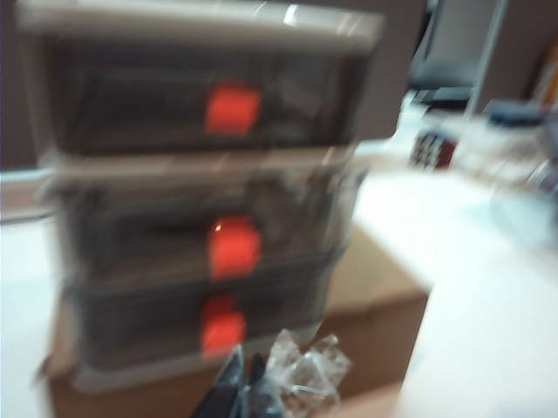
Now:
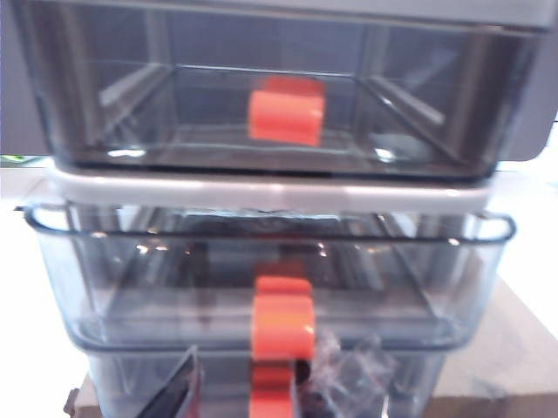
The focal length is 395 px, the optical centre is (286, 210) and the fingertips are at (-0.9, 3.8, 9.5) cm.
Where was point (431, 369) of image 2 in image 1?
[322, 285]
